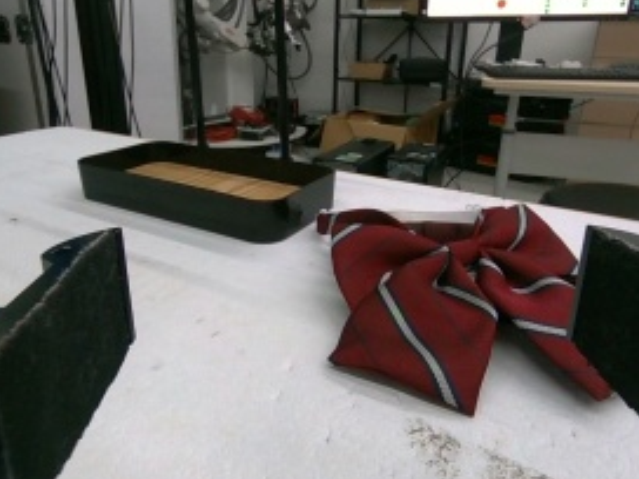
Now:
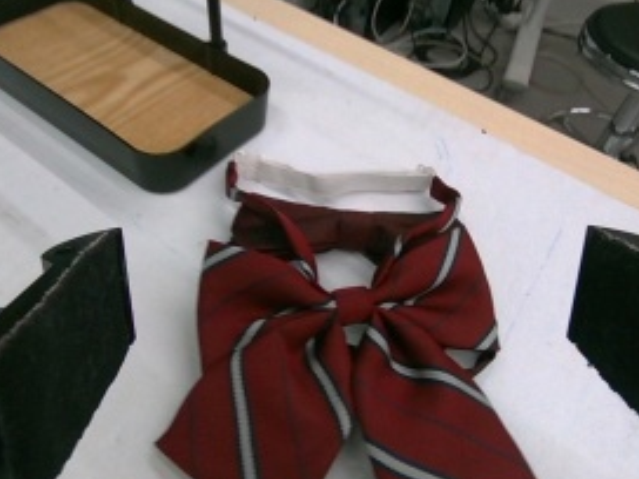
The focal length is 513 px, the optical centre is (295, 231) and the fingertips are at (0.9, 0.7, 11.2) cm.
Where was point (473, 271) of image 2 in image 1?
[544, 229]
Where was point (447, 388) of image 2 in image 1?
[562, 287]
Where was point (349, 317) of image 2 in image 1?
[462, 257]
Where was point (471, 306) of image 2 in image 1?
[553, 251]
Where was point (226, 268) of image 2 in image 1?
[351, 239]
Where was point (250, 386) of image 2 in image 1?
[402, 300]
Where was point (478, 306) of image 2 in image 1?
[559, 251]
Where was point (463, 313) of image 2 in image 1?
[550, 255]
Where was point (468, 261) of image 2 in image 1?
[538, 223]
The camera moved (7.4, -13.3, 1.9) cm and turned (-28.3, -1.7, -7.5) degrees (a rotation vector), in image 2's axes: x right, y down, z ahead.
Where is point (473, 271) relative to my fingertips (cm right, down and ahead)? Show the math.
Match in image 1: (544, 229)
Lens distortion: small
Corrected for the turn = (544, 229) rotated by (28.3, 1.7, 7.5) degrees = (611, -8)
Shift in y = -8 − 271 = -279 px
Pixels from centre = -8 − 231 = -239 px
Depth = (focal length × move down − pixels from centre × move ahead) / shift = (513 × (-13.3) − (-239) × 1.9) / (-279) = (-6822.9 − (-454.1)) / (-279) = -6368.8 / (-279) = 22.8 cm
Right of the camera = (x − centre x) × depth / focal length = (473 − 295) × 22.8 / 513 = 7.9 cm
Down from the camera = (y − centre y) × depth / focal length = (271 − 231) × 22.8 / 513 = 1.8 cm
Offset = (right, down, depth) − fingertips = (7.9, 1.8, 22.8) − (0.9, 0.7, 11.2) = (7.0, 1.1, 11.6) cm
Between the fingers? no
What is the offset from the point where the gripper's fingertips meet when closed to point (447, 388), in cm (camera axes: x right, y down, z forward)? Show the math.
Match in image 1: (562, 287)
Lens distortion: small
Corrected for the turn = (562, 287) rotated by (28.3, 1.7, 7.5) degrees = (604, 63)
Shift in y = 63 − 388 = -325 px
Pixels from centre = 63 − 231 = -168 px
Depth = (focal length × move down − pixels from centre × move ahead) / shift = (513 × (-13.3) − (-168) × 1.9) / (-325) = (-6822.9 − (-319.2)) / (-325) = -6503.7 / (-325) = 20.0 cm
Right of the camera = (x − centre x) × depth / focal length = (447 − 295) × 20.0 / 513 = 5.9 cm
Down from the camera = (y − centre y) × depth / focal length = (388 − 231) × 20.0 / 513 = 6.1 cm
Offset = (right, down, depth) − fingertips = (5.9, 6.1, 20.0) − (0.9, 0.7, 11.2) = (5.0, 5.4, 8.8) cm
Between the fingers? no
